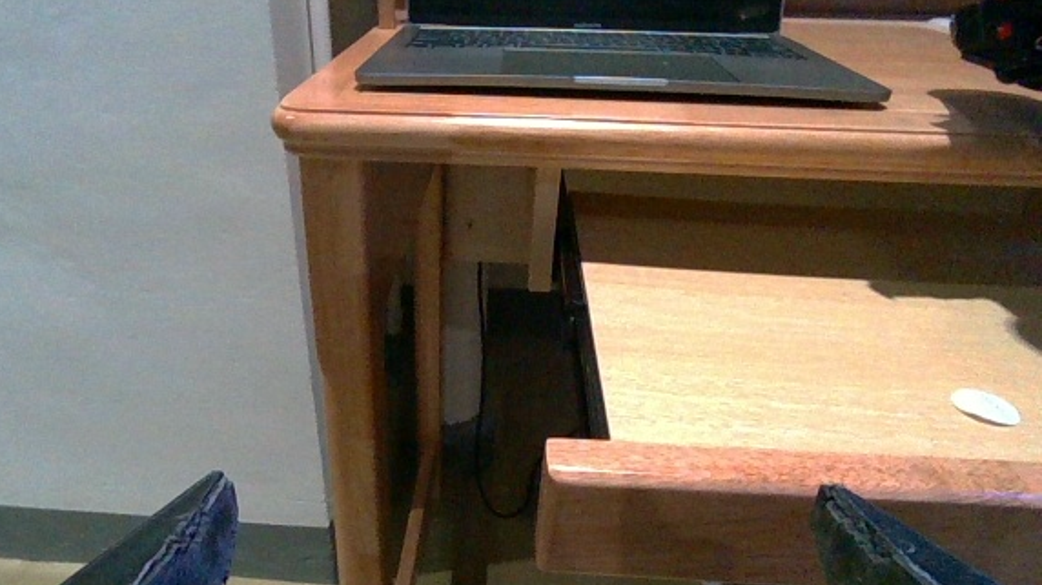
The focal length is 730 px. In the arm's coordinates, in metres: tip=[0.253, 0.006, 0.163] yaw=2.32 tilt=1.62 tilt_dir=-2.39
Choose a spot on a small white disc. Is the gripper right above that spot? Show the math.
Small white disc: pixel (982, 405)
Spot straight below the gripper: below the picture
Error right in the picture ≈ 0.207 m
Error up in the picture ≈ 0.172 m
Picture right, in the arm's axes = (cos(yaw), sin(yaw)) = (cos(2.32), sin(2.32)) = (-0.681, 0.732)
Picture up, in the arm's axes = (-sin(yaw), cos(yaw)) = (-0.732, -0.681)
Move = error right × picture right + error up × picture up = 0.207 × (-0.681, 0.732) + 0.172 × (-0.732, -0.681) = (-0.267, 0.034) m
New position = tip + move = (0.253, 0.006) + (-0.267, 0.034) = (-0.014, 0.040) m
Distance to move = √((-0.267)² + 0.034²) = 0.269 m
Lined up (within 0.02 m)? 0.269 ≥ 0.02, so no
